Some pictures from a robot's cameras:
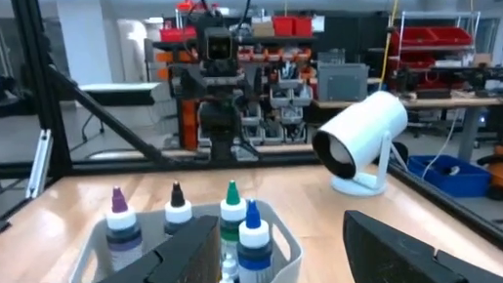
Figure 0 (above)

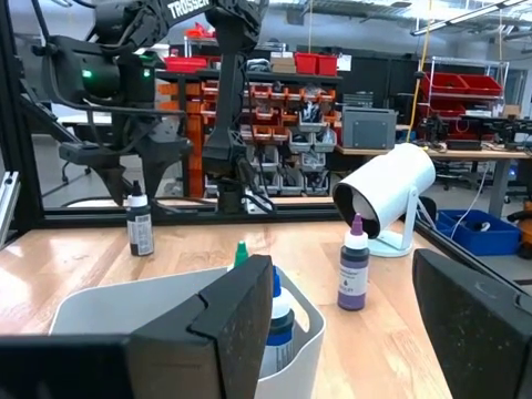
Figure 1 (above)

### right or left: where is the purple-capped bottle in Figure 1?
right

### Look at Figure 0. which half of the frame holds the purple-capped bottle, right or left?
left

